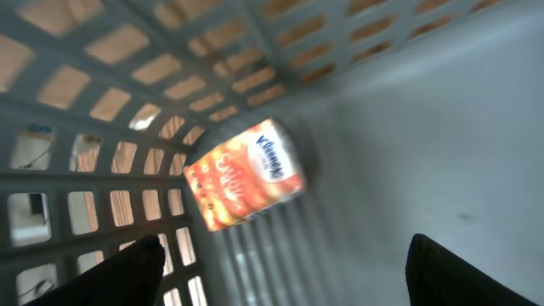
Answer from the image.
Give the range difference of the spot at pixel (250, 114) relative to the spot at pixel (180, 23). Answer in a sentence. The difference in camera distance, the spot at pixel (250, 114) minus the spot at pixel (180, 23), is 9.5 cm.
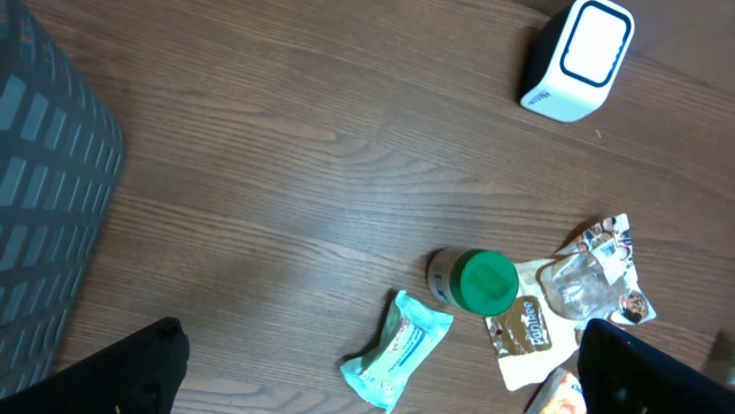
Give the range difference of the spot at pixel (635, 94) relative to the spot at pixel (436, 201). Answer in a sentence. The difference in camera distance, the spot at pixel (635, 94) minus the spot at pixel (436, 201), is 8.9 cm.
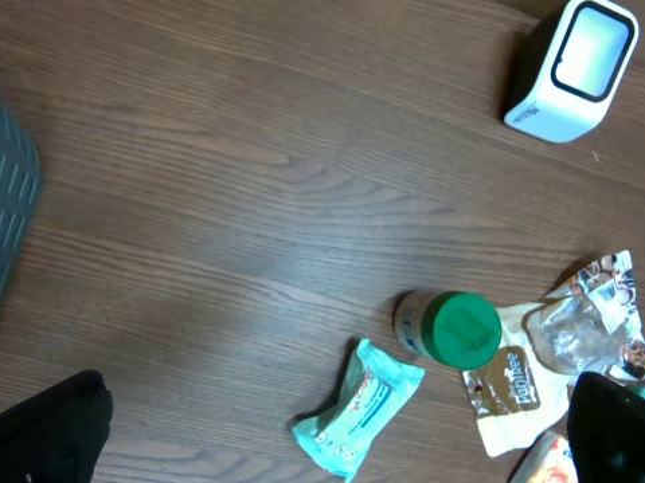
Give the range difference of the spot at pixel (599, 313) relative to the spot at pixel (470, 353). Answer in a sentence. The difference in camera distance, the spot at pixel (599, 313) minus the spot at pixel (470, 353), is 9.1 cm.
